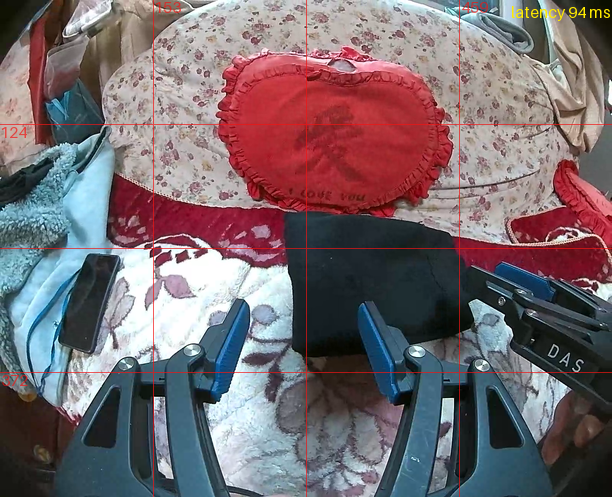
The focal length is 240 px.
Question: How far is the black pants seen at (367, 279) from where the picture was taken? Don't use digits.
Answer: Twenty-one centimetres.

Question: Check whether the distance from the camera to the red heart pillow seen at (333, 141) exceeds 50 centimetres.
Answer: No.

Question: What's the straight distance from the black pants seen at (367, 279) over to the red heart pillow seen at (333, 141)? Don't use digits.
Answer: Twenty-four centimetres.

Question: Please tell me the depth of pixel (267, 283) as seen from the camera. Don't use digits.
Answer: Twenty-seven centimetres.

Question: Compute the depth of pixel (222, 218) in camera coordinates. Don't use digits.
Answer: Thirty-seven centimetres.

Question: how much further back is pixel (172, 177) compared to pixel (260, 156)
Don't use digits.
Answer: Ten centimetres.

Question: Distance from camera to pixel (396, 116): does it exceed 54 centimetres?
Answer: No.

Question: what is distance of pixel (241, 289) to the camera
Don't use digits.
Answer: Twenty-six centimetres.

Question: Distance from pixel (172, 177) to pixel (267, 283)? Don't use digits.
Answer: Forty centimetres.

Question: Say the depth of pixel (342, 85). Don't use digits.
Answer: Thirty centimetres.

